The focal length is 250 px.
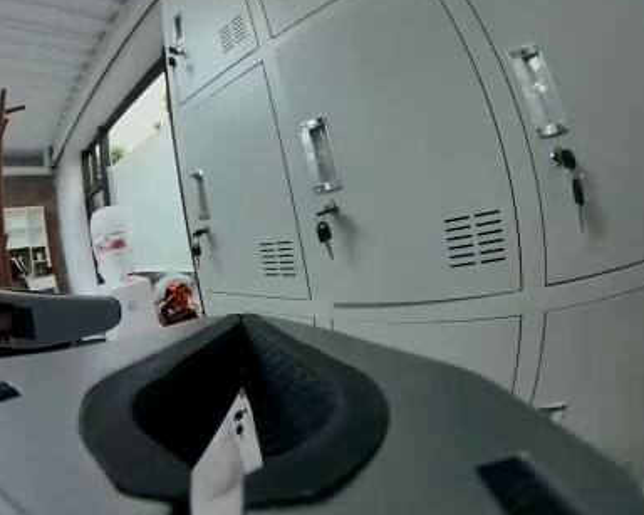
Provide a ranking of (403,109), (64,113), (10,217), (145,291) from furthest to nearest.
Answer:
(10,217) > (64,113) > (145,291) > (403,109)

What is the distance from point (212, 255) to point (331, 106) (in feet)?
1.23

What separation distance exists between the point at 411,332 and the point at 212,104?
526 mm

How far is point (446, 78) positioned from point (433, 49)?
0.04m

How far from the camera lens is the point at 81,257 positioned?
253.6cm

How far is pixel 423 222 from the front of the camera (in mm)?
322

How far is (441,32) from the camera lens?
0.786 feet

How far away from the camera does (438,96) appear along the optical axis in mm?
269

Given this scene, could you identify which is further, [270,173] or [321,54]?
[270,173]

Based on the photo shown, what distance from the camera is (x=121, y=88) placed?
1517 mm

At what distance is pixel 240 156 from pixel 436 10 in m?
0.38

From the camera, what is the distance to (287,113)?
352mm

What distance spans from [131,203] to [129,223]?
1.01m

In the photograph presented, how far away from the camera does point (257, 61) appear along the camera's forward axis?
34.4 centimetres

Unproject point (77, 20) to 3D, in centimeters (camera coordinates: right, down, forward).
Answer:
(-172.5, -171.1, 75.6)

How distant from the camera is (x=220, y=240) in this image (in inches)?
19.02

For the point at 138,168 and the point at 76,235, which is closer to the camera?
the point at 138,168

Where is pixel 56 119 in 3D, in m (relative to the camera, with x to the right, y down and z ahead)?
(-3.264, -1.583, 1.708)

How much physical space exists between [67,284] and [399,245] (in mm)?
4678

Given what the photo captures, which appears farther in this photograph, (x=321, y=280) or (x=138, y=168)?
(x=138, y=168)

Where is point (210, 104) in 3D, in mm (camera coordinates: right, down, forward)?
(-213, -304, 410)

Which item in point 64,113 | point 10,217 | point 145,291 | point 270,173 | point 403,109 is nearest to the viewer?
point 403,109

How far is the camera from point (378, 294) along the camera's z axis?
0.37m
